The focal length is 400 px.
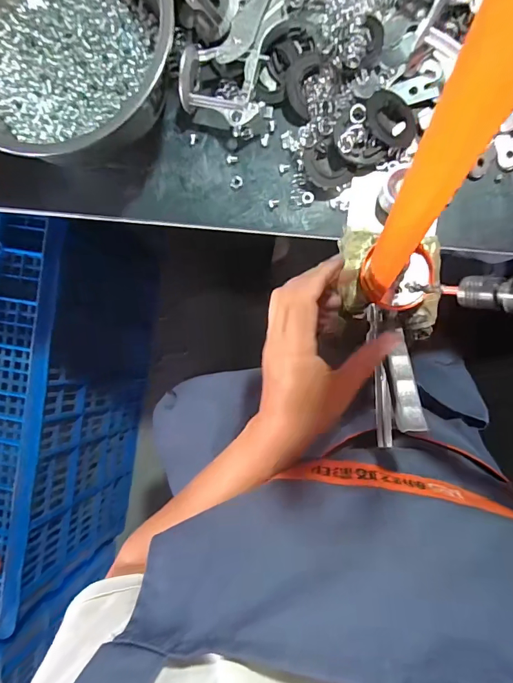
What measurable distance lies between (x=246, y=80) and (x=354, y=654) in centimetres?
40.4

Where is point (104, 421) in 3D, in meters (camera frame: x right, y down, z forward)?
(-0.319, 0.176, 0.815)

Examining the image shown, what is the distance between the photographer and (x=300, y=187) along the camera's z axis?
0.363 metres

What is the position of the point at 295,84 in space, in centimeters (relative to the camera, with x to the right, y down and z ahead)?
(3.2, -20.8, 35.7)

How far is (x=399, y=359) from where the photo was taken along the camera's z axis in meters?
0.302

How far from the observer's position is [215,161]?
374 millimetres

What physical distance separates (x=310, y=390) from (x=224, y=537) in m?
0.113

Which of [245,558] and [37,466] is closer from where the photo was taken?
[245,558]

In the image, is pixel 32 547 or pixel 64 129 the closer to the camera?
pixel 64 129

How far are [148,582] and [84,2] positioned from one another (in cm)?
45.3

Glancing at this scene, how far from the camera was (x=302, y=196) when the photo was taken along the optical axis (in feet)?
1.182

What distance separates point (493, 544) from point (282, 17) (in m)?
0.418

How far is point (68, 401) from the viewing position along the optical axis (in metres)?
0.676

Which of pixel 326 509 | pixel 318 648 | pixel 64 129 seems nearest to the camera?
pixel 318 648

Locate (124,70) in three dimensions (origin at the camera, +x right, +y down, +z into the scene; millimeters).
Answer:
(-113, -226, 370)

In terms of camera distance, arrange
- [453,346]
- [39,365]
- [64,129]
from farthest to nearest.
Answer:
[39,365]
[453,346]
[64,129]

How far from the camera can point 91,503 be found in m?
0.774

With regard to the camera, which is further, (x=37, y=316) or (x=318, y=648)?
(x=37, y=316)

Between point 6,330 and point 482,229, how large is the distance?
604mm

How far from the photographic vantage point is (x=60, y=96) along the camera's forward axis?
376mm

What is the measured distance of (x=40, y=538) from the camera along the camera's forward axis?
611 millimetres

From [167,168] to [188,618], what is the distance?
1.154 feet

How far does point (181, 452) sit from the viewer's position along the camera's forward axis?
45.4cm
